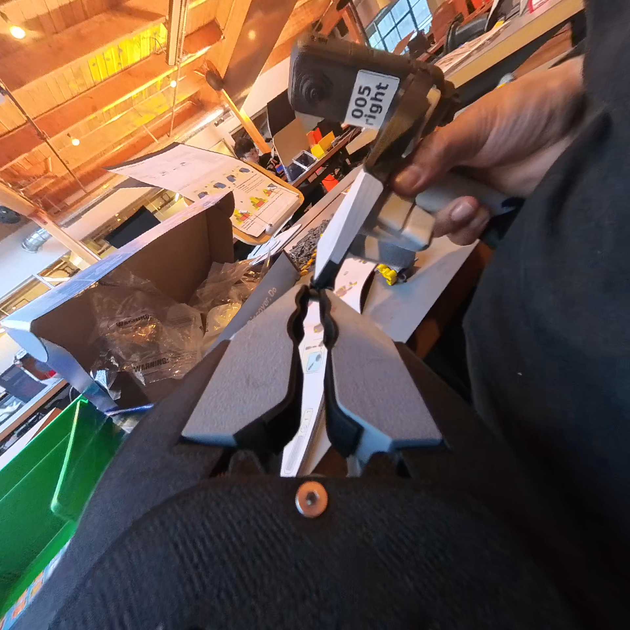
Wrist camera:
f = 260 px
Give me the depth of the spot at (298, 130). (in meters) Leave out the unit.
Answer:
2.110
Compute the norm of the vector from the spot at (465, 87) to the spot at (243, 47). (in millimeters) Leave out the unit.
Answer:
6327
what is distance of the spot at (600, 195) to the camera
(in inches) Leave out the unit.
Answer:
3.6
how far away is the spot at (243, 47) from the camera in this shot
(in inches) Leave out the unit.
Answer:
193.0
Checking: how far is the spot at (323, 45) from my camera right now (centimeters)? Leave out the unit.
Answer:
17.6
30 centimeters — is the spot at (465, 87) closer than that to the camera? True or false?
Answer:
false
